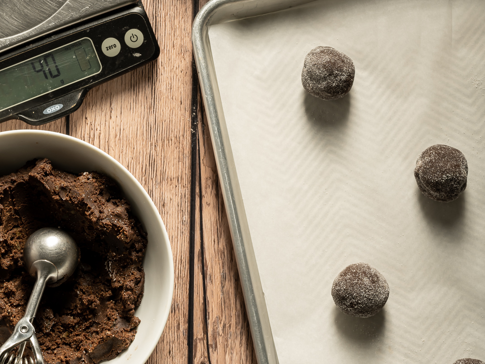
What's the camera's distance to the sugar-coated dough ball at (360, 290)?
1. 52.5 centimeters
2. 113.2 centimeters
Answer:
1
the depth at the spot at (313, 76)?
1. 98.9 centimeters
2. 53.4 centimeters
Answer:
2
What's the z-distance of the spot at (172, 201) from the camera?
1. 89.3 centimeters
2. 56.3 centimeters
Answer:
2
